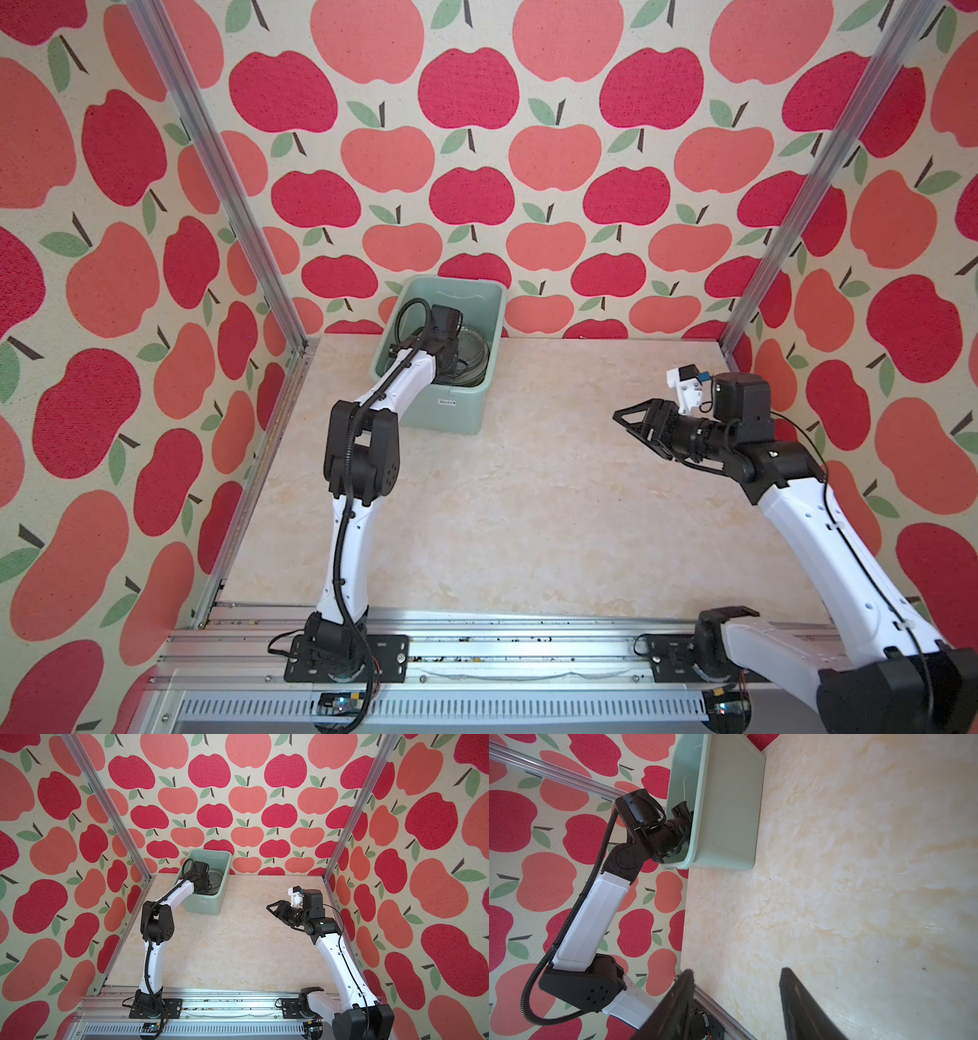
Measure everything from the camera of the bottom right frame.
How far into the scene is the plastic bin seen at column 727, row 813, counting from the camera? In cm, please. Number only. 39.0
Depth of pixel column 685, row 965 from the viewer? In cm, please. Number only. 73.0
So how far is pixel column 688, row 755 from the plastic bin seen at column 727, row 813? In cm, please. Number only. 29.0
